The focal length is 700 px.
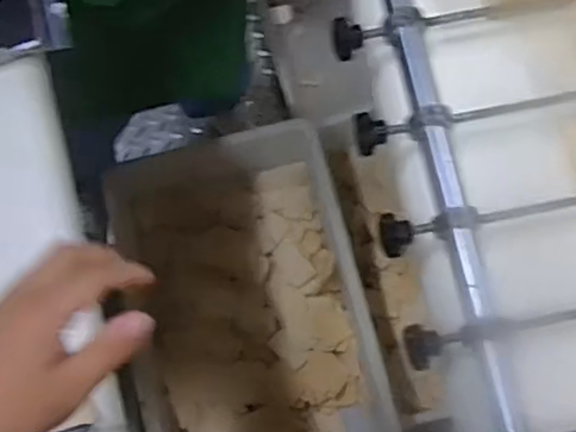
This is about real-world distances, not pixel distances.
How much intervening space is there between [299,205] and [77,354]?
1.021 metres

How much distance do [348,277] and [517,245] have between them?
0.694 meters

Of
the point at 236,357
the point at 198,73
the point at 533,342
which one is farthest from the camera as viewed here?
the point at 236,357

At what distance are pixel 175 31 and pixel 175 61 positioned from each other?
4.2 cm

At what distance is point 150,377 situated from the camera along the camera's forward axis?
1199mm

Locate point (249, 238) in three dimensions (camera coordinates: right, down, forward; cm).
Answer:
(-7.3, 4.5, 132.4)

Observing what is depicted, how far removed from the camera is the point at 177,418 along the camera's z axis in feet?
3.970

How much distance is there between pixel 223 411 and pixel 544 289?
30.87 inches

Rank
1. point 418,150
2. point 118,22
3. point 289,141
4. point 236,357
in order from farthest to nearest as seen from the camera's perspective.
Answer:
point 289,141 → point 236,357 → point 118,22 → point 418,150

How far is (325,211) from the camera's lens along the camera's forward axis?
1.328 metres

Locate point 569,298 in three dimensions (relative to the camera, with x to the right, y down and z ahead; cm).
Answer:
(22.9, 6.8, 58.1)

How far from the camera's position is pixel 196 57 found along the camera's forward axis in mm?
1043

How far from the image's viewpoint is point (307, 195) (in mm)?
1372

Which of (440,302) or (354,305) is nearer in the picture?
(440,302)

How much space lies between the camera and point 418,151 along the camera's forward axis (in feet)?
2.032

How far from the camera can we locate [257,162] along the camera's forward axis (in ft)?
4.493

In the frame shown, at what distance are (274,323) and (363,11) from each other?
2.263 ft

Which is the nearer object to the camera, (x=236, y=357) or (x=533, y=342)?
(x=533, y=342)

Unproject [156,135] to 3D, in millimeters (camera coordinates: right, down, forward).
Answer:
(-308, -184, 1662)

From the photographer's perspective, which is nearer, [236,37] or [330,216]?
[236,37]

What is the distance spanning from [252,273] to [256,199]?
0.150m

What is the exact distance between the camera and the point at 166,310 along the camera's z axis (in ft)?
4.032

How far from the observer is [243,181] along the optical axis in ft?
4.459
